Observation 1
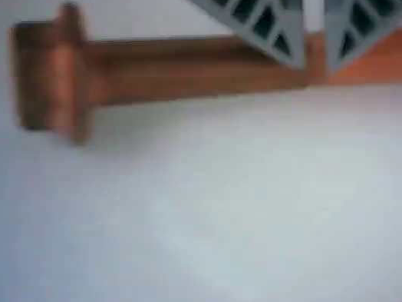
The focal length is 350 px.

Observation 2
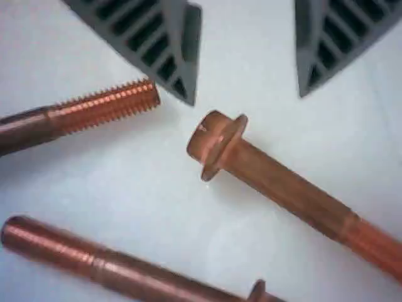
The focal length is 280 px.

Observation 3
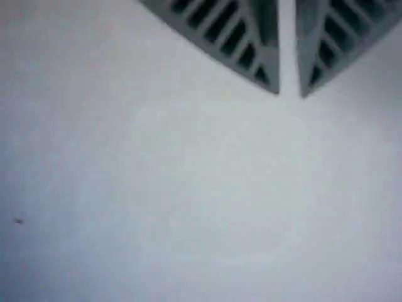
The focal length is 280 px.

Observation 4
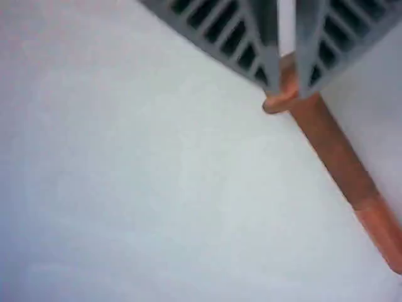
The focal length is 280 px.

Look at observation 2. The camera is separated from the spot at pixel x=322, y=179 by 18.8 cm.
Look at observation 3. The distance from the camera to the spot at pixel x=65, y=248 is 15.3 cm.
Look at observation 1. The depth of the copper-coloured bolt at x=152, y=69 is 9.3 cm.
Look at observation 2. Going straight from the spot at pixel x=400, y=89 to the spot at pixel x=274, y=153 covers 8.1 cm.
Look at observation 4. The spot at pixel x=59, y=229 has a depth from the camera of 15.7 cm.
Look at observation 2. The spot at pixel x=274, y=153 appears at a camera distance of 18.4 cm.
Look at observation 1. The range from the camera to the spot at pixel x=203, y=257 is 16.3 cm.
